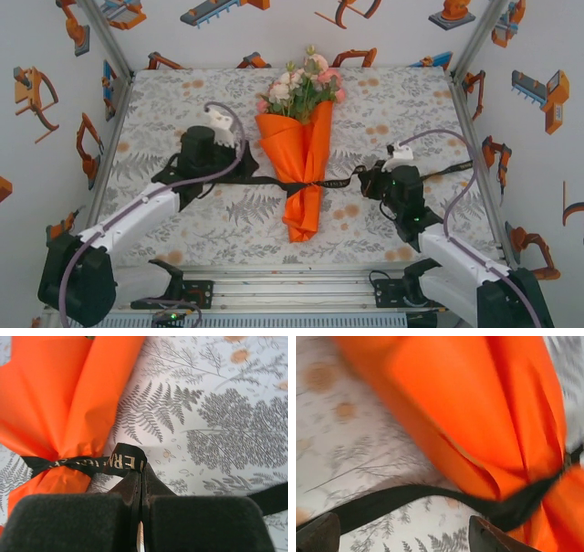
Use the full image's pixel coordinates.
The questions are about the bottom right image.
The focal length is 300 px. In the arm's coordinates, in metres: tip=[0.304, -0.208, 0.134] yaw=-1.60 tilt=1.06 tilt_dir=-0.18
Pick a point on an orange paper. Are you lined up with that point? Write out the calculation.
Orange paper: at (465, 383)
Where the gripper would land, going straight down: (367, 527)
Error right in the image: about 0.058 m
Error up in the image: about 0.105 m
Image right, in the arm's axes = (cos(yaw), sin(yaw)) = (cos(-1.60), sin(-1.60)) = (-0.029, -1.000)
Image up, in the arm's axes = (-sin(yaw), cos(yaw)) = (1.000, -0.029)
Move = error right * image right + error up * image up = 0.058 * (-0.029, -1.000) + 0.105 * (1.000, -0.029) = (0.103, -0.061) m
Goal = tip + move = (0.304, -0.208) + (0.103, -0.061) = (0.407, -0.269) m
Distance to move = sqrt(0.103^2 + (-0.061)^2) = 0.120 m
Lined up (within 0.02 m)? 0.120 >= 0.02, so no
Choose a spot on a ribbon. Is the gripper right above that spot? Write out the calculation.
Ribbon: at (388, 499)
Where the gripper would land, going straight down: (367, 527)
Error right in the image: about 0.018 m
Error up in the image: about 0.026 m
Image right, in the arm's axes = (cos(yaw), sin(yaw)) = (cos(-1.60), sin(-1.60)) = (-0.029, -1.000)
Image up, in the arm's axes = (-sin(yaw), cos(yaw)) = (1.000, -0.029)
Move = error right * image right + error up * image up = 0.018 * (-0.029, -1.000) + 0.026 * (1.000, -0.029) = (0.025, -0.019) m
Goal = tip + move = (0.304, -0.208) + (0.025, -0.019) = (0.329, -0.227) m
Distance to move = sqrt(0.025^2 + (-0.019)^2) = 0.031 m
Lined up (within 0.02 m)? 0.031 >= 0.02, so no
